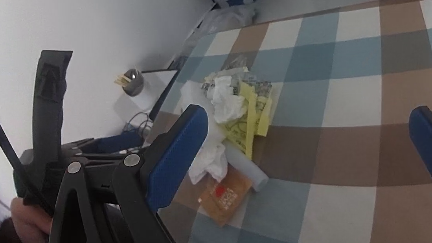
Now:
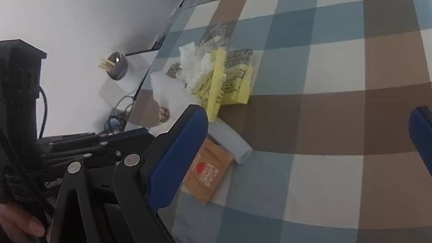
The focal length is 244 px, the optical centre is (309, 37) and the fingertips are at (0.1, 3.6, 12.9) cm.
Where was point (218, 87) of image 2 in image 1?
[239, 118]
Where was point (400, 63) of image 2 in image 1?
[415, 99]
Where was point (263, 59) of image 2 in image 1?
[282, 92]
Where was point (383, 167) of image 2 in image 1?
[395, 198]
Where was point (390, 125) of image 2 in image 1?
[403, 158]
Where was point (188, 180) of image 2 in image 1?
[207, 202]
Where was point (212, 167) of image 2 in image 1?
[232, 192]
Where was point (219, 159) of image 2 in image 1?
[239, 185]
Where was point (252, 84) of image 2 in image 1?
[271, 116]
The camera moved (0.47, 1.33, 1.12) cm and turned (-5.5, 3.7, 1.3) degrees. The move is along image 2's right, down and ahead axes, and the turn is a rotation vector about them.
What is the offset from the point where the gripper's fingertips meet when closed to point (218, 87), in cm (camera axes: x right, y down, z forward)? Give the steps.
Match in image 1: (239, 118)
Lens distortion: small
Corrected for the turn = (239, 118) rotated by (5.5, -3.7, -1.3) degrees = (225, 96)
Disparity in y = 96 − 87 = 9 px, too small to triangulate
Depth by eye ≈ 22.9 cm
Right of the camera ≈ -9.2 cm
Down from the camera ≈ 5.1 cm
From the fingertips = (right, down, depth) − fingertips = (-9.2, 5.1, 22.9) − (0.1, 3.6, 12.9) = (-9.3, 1.5, 10.0) cm
Would the fingertips close on that exact spot? no
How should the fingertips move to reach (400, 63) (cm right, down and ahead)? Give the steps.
Match in image 1: (415, 99)
Lens distortion: too large to triangulate
Depth by eye ≈ 22.8 cm
Right of the camera ≈ 9.0 cm
Down from the camera ≈ 2.6 cm
From the fingertips = (right, down, depth) − fingertips = (9.0, 2.6, 22.8) − (0.1, 3.6, 12.9) = (8.9, -1.0, 9.9) cm
Would the fingertips close on that exact spot? no
